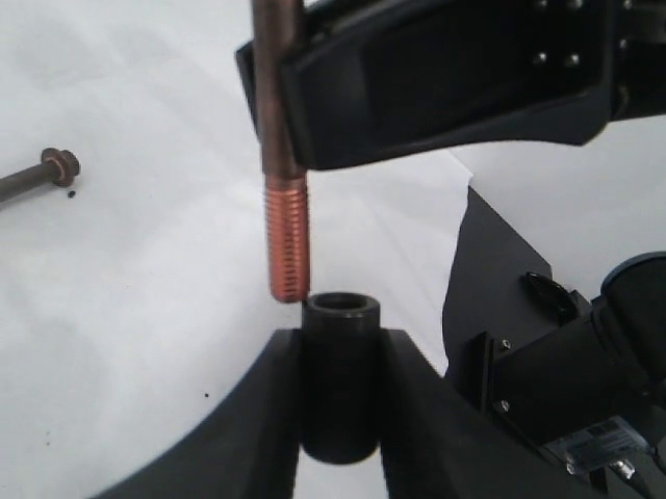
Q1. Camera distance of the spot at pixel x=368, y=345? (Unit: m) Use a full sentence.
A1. Looking through the camera, the spot at pixel x=368, y=345 is about 0.104 meters away.

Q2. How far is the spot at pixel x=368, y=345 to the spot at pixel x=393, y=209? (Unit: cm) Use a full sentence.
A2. The distance separating the spot at pixel x=368, y=345 and the spot at pixel x=393, y=209 is roughly 37.7 centimeters.

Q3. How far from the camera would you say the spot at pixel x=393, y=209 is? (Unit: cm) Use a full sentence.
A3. From the lens, the spot at pixel x=393, y=209 is about 47.6 centimeters away.

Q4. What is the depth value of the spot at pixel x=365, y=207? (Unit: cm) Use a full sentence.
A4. From where the picture was taken, the spot at pixel x=365, y=207 is about 44.4 centimeters away.

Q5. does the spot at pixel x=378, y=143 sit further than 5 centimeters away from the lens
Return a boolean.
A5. True

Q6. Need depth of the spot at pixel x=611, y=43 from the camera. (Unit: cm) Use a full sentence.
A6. The camera sees the spot at pixel x=611, y=43 at a depth of 10.1 centimeters.

